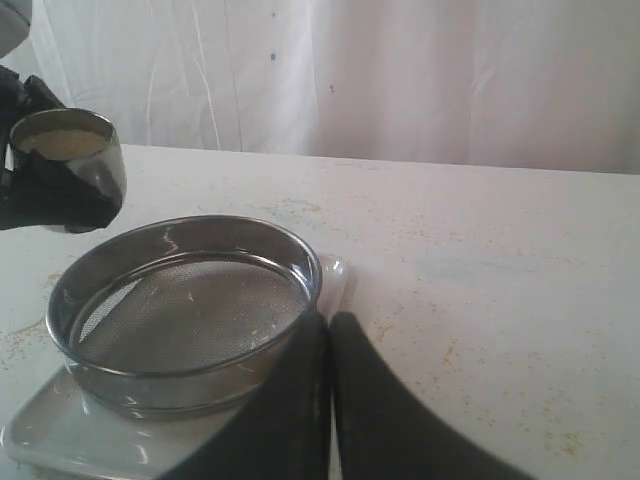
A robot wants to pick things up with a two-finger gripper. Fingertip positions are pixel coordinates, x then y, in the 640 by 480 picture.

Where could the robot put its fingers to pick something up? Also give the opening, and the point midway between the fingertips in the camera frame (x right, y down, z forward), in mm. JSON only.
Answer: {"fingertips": [[289, 288], [334, 285]], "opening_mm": 40, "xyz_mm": [-6, 59, 431]}

